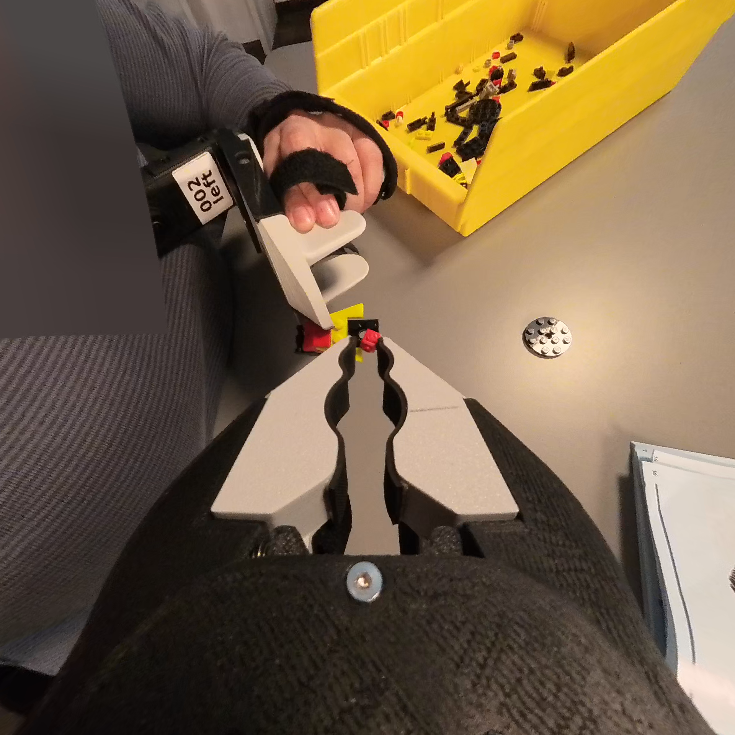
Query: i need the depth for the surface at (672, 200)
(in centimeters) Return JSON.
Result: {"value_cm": 25.9}
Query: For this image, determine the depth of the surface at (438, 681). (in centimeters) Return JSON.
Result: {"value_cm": 4.0}
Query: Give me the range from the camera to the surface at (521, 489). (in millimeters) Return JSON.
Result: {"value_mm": 69}
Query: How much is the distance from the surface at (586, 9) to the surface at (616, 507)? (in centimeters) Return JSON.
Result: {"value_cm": 47.7}
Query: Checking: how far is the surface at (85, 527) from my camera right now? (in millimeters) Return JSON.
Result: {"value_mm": 166}
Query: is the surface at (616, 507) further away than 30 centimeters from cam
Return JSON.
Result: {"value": false}
